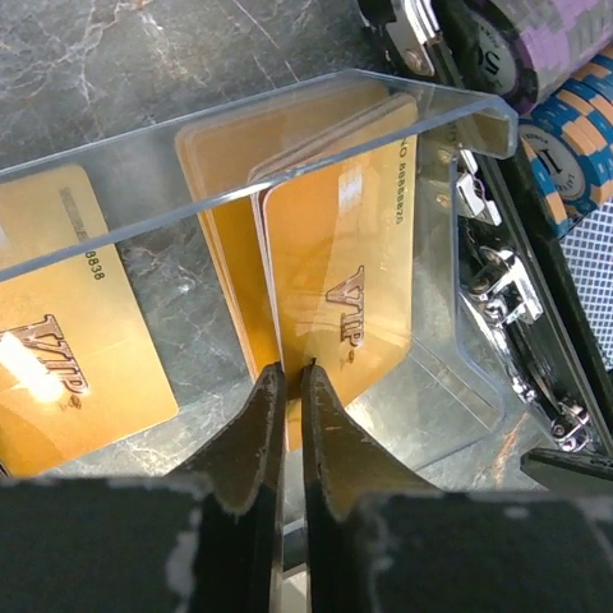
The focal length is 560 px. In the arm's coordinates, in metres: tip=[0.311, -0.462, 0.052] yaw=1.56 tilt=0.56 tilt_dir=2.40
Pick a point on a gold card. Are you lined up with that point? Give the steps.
Gold card: pixel (36, 345)
Where the gripper would land: (253, 319)
Error right in the image ≈ -0.064 m
Error up in the image ≈ 0.005 m (measured parallel to the ground, though from here the point appears below the landing spot)
Image right, in the arm's axes = (cos(yaw), sin(yaw)) = (cos(1.56), sin(1.56)) = (0.011, 1.000)
Image up, in the arm's axes = (-sin(yaw), cos(yaw)) = (-1.000, 0.011)
Move = error right × image right + error up × image up = -0.064 × (0.011, 1.000) + 0.005 × (-1.000, 0.011) = (-0.006, -0.064) m
Goal = tip + move = (0.311, -0.462) + (-0.006, -0.064) = (0.305, -0.526) m
Distance to move = √((-0.006)² + (-0.064)²) = 0.064 m
Lined up (within 0.02 m)? 0.064 ≥ 0.02, so no
